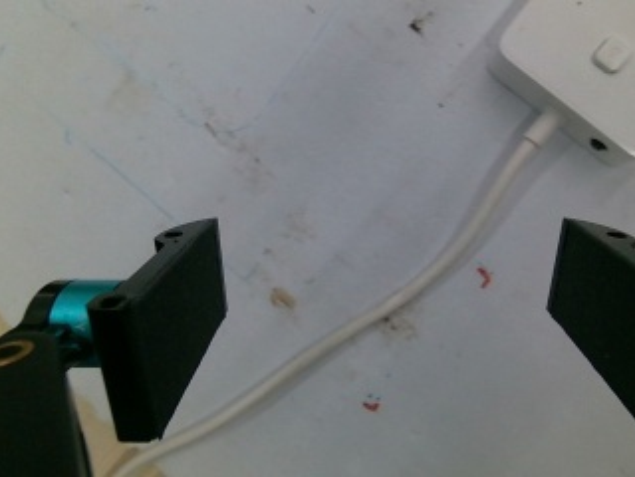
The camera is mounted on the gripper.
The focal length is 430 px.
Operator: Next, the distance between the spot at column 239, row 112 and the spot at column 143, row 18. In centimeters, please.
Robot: Somewhere around 8.0 centimetres.
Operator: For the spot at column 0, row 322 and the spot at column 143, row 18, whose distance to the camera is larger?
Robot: The spot at column 0, row 322 is more distant.
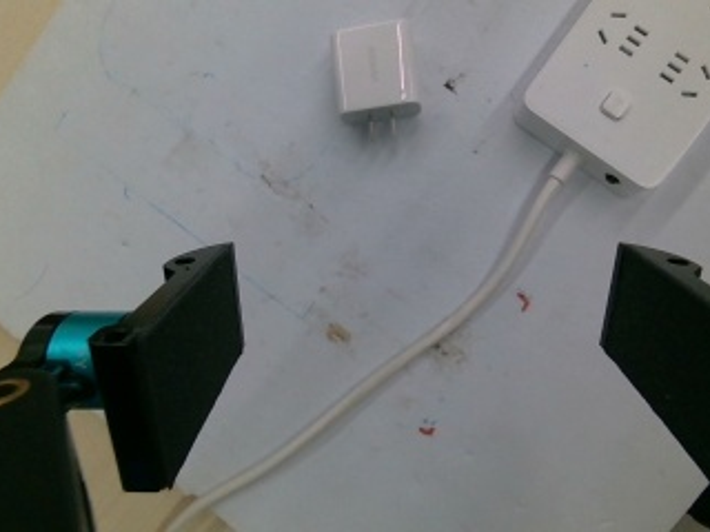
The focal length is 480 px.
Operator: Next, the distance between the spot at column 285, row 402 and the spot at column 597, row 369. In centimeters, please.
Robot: Somewhere around 18.9 centimetres.
